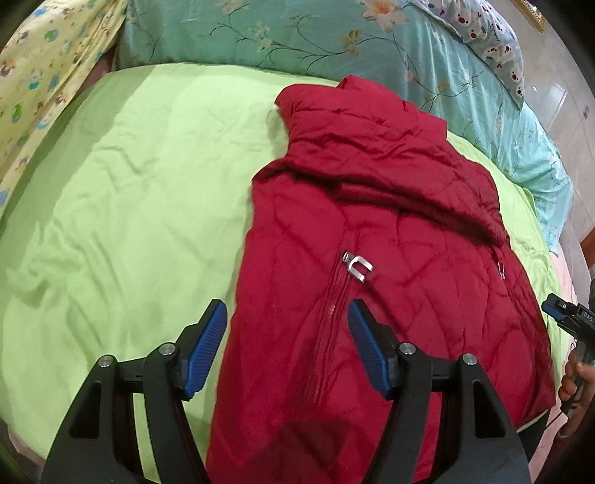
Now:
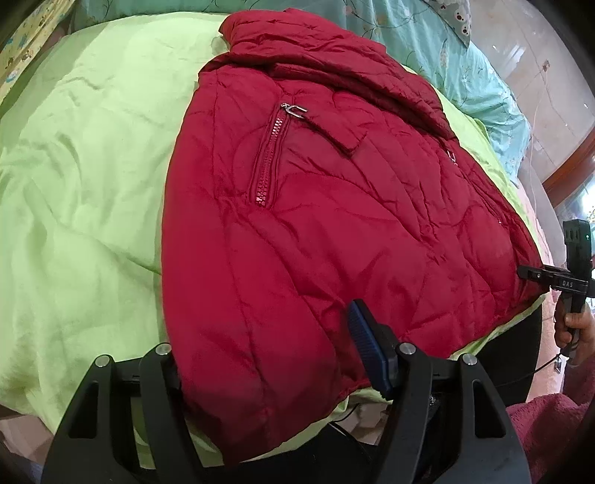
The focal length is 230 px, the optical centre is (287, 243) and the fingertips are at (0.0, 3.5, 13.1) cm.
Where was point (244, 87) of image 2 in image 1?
[304, 227]
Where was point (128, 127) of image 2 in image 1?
[173, 257]
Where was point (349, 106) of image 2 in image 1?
[412, 240]
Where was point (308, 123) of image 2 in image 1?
[369, 289]
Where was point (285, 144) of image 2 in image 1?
[342, 318]
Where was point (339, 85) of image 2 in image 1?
[404, 207]
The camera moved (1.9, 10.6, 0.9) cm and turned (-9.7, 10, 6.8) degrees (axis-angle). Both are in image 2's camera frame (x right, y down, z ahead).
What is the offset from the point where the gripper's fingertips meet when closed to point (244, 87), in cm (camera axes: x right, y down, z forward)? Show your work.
Match in image 1: (304, 227)
Lens distortion: too large to triangulate
Depth by eye ≈ 18.5 cm
Right of the camera ≈ -4.2 cm
Down from the camera ≈ -15.3 cm
From the fingertips = (right, down, depth) - fingertips = (-4.2, -15.3, 18.5) - (0.0, 3.5, 13.1) = (-4.2, -18.8, 5.4) cm
Between the fingers? no
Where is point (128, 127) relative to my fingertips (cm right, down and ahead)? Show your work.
Match in image 1: (173, 257)
Lens distortion: too large to triangulate
Depth by eye ≈ 15.8 cm
Right of the camera ≈ -15.0 cm
Down from the camera ≈ -11.0 cm
From the fingertips = (right, down, depth) - fingertips = (-15.0, -11.0, 15.8) - (0.0, 3.5, 13.1) = (-15.0, -14.5, 2.7) cm
Between the fingers? no
